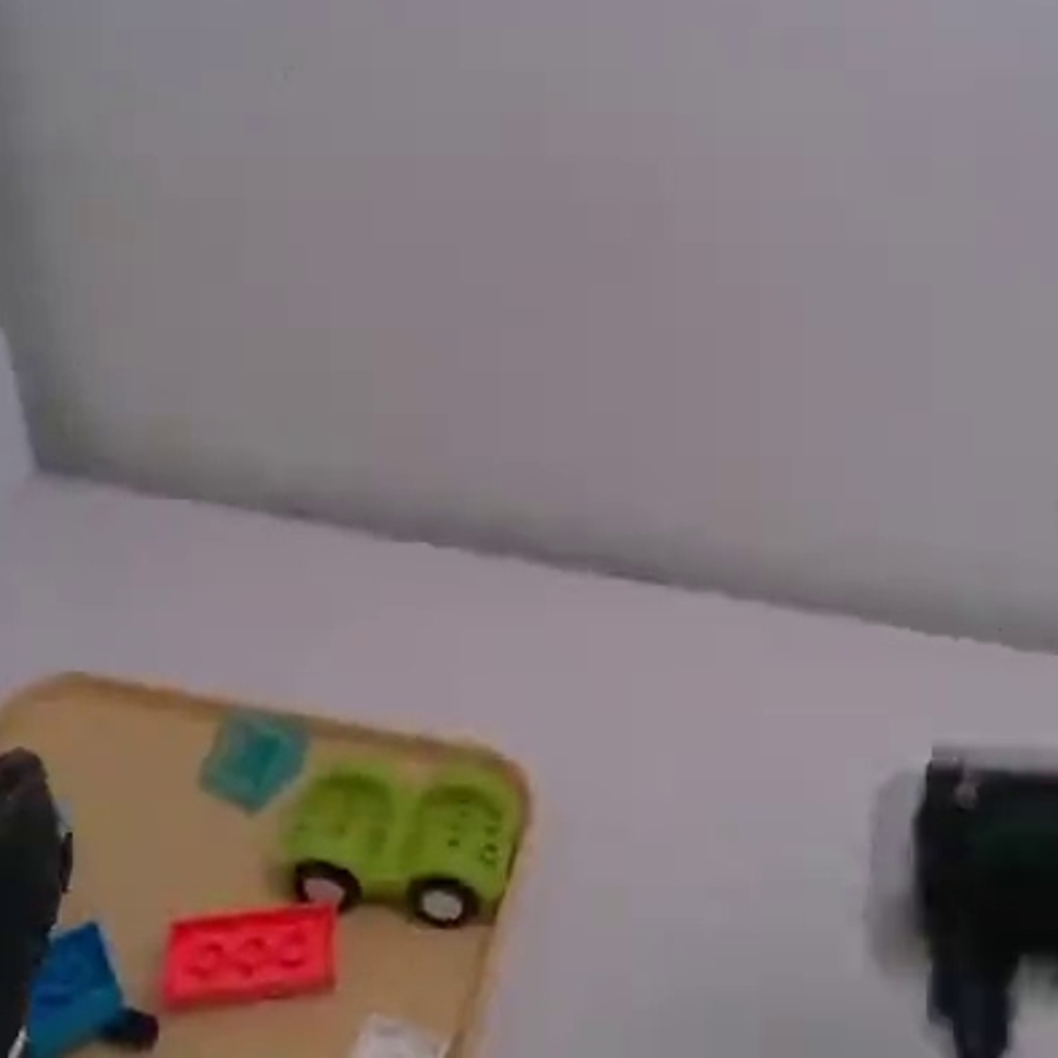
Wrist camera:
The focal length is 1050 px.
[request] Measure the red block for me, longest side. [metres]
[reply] 0.064 m
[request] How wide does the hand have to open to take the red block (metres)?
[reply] 0.034 m
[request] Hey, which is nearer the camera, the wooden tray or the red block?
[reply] the red block
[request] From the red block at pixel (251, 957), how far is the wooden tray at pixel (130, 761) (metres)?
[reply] 0.134 m
